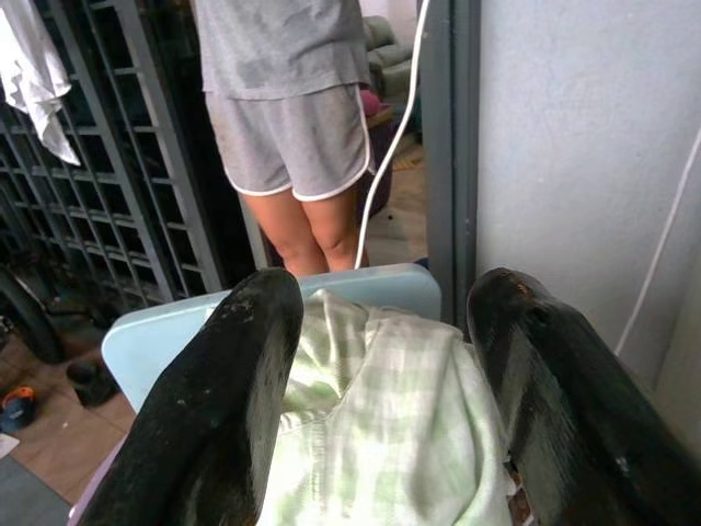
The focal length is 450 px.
Q: Which one is deeper in the image, the surface at (451, 92) or the surface at (38, 92)?
A: The surface at (38, 92).
Q: Where in the image can you see the pale green checked cloth?
A: (382, 416)
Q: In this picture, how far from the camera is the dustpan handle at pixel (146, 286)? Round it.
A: Dustpan handle not found.
